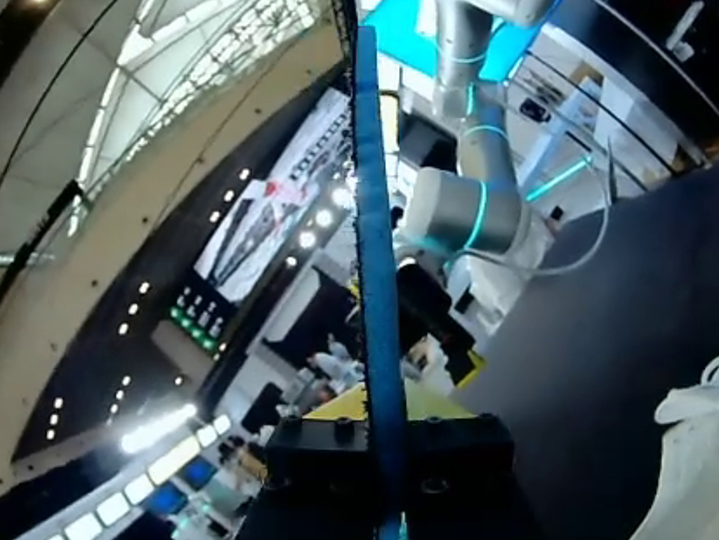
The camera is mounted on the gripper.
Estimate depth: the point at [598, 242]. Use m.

0.673 metres

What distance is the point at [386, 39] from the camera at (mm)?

1282 millimetres

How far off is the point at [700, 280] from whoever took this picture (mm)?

316 millimetres

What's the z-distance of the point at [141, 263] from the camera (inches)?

208.5 inches

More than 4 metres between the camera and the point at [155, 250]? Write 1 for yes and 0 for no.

1

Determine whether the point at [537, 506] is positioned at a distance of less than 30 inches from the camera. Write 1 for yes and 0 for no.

1

